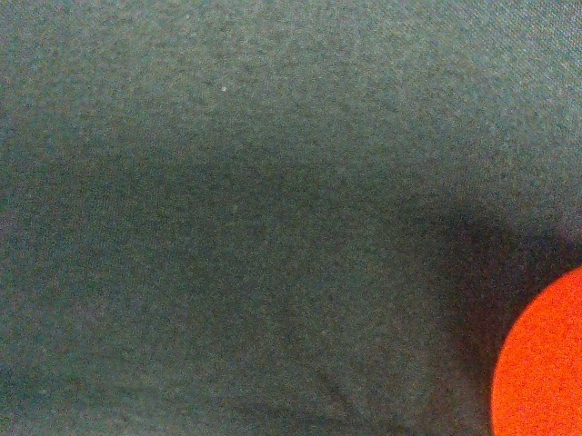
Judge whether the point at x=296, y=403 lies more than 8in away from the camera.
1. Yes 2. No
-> 2
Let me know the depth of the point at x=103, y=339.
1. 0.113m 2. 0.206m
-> 1
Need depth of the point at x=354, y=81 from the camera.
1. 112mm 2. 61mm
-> 1
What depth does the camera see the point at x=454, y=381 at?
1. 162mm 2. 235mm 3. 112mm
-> 3
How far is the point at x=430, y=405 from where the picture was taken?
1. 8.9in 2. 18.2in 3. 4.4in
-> 3
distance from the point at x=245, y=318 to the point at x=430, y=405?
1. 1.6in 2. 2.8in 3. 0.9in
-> 1
